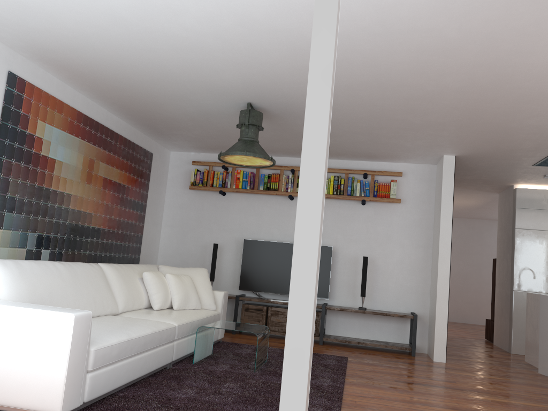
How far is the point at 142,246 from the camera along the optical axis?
6.47 metres

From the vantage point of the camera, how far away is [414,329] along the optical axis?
5.86 meters

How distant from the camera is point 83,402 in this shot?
2717mm

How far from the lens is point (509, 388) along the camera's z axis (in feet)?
14.8

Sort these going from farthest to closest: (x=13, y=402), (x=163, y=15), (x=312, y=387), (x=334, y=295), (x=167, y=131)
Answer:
1. (x=334, y=295)
2. (x=167, y=131)
3. (x=312, y=387)
4. (x=163, y=15)
5. (x=13, y=402)

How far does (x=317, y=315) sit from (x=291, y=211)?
1490 millimetres

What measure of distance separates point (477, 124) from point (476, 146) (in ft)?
2.77

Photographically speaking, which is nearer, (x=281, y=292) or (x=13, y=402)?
(x=13, y=402)

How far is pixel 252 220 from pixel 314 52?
5.16 meters

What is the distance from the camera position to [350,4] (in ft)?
9.12

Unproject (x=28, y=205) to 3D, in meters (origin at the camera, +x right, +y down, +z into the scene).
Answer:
(-2.17, 0.00, 4.20)

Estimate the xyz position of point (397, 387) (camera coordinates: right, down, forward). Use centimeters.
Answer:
(107, 158, 413)

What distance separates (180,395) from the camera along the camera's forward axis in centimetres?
323

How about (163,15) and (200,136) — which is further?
(200,136)

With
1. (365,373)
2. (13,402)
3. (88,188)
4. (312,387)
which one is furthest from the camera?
(88,188)

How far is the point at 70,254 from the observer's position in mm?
4859

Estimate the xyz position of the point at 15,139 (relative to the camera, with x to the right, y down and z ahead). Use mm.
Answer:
(-2172, -550, 3983)

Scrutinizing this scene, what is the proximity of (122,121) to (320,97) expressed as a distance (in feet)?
14.8

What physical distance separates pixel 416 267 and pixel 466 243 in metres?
5.91

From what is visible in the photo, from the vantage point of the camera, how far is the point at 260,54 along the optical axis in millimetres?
3563

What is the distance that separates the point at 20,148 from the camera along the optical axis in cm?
405

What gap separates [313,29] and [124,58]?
2.59 meters

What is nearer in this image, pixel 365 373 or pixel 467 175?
pixel 365 373
